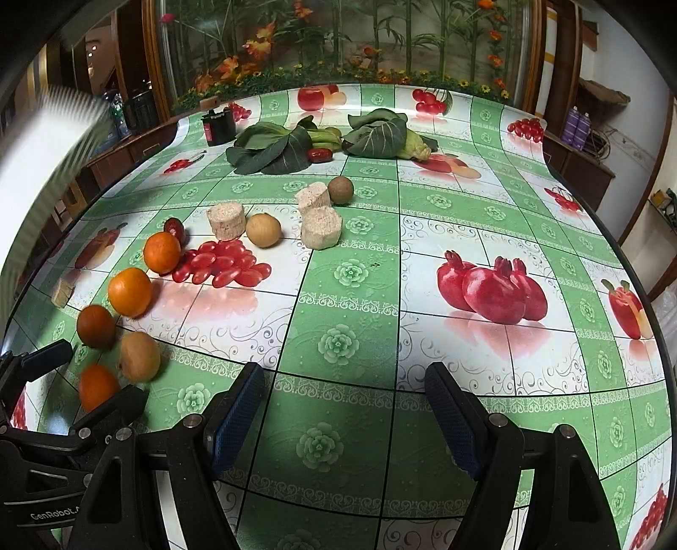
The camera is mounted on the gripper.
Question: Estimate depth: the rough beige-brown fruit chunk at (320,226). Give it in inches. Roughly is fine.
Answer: 6 inches

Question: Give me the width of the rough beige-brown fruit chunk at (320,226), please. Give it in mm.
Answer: 26 millimetres

